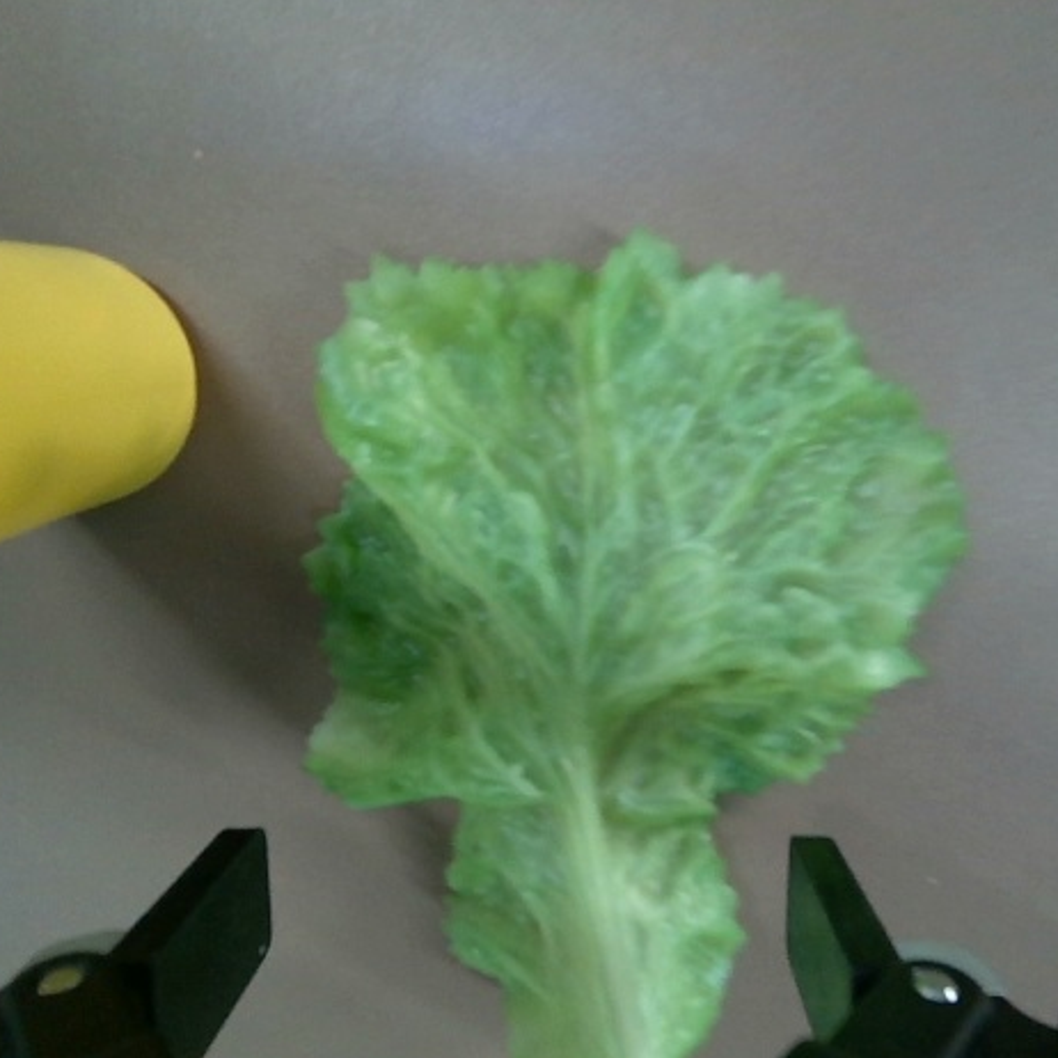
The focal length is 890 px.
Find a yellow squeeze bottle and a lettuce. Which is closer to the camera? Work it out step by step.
Yellow squeeze bottle: at (26, 379), depth ≈ 12.3 cm
Lettuce: at (637, 550), depth ≈ 15.0 cm
Depths: 12.3 < 15.0
Answer: yellow squeeze bottle
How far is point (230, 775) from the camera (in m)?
0.189
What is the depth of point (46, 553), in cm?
18.1
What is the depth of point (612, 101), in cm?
15.4
